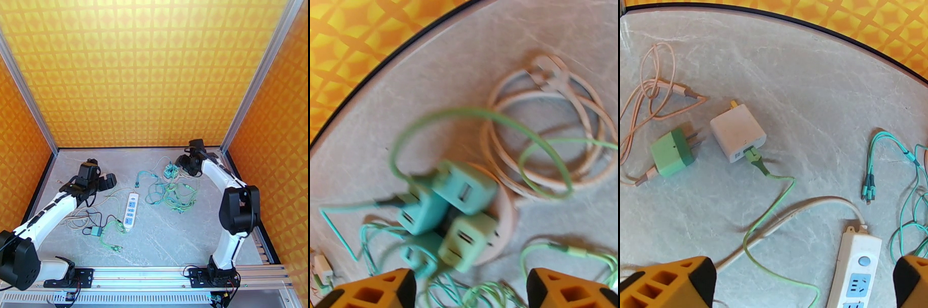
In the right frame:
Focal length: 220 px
Estimate the distance between the fingertips and the white power strip seen at [857, 255]. I need it in inches. Digits only.
7.1
Estimate the distance between the fingertips and the white charger block seen at [736, 132]. I need it in inches. Digits only.
7.0
